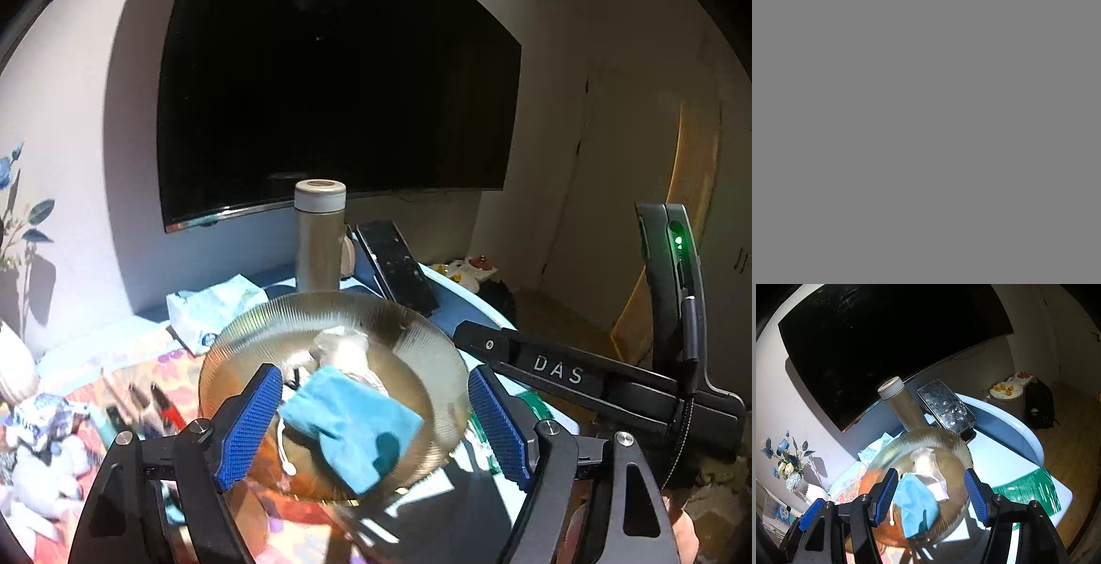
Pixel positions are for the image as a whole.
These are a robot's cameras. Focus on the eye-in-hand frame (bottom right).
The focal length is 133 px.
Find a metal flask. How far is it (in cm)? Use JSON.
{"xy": [905, 404], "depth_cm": 33.9}
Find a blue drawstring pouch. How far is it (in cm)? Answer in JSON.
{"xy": [917, 501], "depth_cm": 22.7}
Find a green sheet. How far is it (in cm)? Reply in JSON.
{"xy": [1032, 491], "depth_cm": 16.4}
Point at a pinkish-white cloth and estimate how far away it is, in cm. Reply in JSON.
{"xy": [941, 491], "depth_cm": 24.9}
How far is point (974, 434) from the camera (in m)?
0.336
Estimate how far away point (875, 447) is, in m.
0.389
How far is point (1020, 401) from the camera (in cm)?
59.8
